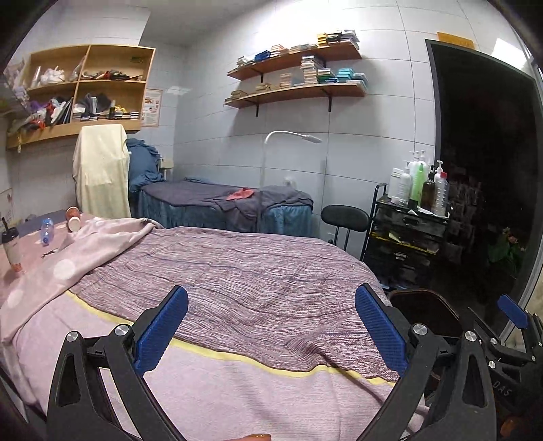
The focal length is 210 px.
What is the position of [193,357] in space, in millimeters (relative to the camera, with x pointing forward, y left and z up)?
(207, 98, -159)

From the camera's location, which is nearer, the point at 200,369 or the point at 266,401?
the point at 266,401

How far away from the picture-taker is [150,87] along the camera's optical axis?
80.85 inches

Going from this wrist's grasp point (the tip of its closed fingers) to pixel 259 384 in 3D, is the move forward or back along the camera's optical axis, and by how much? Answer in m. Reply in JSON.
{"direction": "forward", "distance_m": 0.044}

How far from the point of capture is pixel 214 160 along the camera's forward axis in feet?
6.932

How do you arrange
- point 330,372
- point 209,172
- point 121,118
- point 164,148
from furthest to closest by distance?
point 164,148
point 209,172
point 121,118
point 330,372

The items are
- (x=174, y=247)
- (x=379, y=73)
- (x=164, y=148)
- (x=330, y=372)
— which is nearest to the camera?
(x=330, y=372)

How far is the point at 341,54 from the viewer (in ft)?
3.313

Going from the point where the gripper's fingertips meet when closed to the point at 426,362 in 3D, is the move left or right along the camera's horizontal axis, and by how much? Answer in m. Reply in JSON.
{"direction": "right", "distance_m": 0.051}

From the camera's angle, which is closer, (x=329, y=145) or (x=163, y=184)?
(x=329, y=145)

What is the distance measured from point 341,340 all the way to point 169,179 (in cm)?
306.3

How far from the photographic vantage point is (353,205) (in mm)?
1313

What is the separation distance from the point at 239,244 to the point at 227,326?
29.2cm

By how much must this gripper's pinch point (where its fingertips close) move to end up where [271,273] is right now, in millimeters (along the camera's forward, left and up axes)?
(302, 2, -61)

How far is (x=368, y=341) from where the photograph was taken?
0.772 feet

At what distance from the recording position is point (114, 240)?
0.487 meters

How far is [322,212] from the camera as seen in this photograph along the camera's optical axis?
127.2cm

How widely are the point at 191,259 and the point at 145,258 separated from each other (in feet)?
0.462

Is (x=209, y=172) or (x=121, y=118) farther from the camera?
(x=209, y=172)

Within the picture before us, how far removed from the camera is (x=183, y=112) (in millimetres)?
2404

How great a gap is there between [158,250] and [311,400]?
0.533 metres

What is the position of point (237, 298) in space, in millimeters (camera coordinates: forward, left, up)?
(367, 66, -130)

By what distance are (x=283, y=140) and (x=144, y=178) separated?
1516 mm

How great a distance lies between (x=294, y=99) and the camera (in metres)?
1.410

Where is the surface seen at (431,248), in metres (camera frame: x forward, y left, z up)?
(0.668, -0.647, -0.083)

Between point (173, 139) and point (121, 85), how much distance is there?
1.451 metres

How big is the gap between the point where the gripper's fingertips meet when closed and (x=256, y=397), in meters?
0.139
